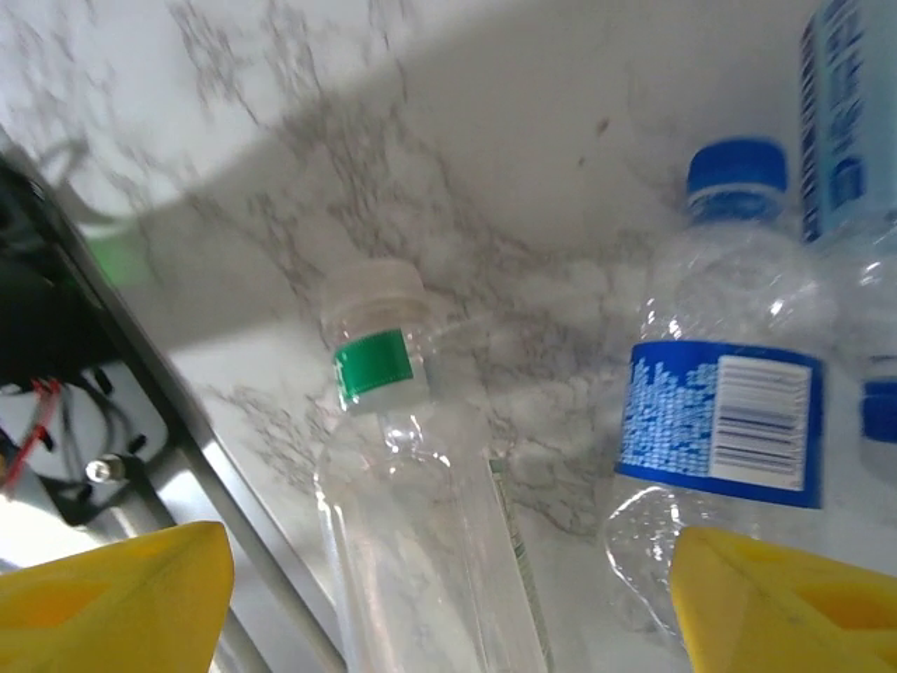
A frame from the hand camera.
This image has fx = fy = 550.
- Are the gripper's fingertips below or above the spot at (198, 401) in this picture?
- Below.
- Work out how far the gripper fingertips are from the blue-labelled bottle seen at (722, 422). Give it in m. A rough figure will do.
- Approx. 0.09 m.
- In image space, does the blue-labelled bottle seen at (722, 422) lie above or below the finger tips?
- Above.
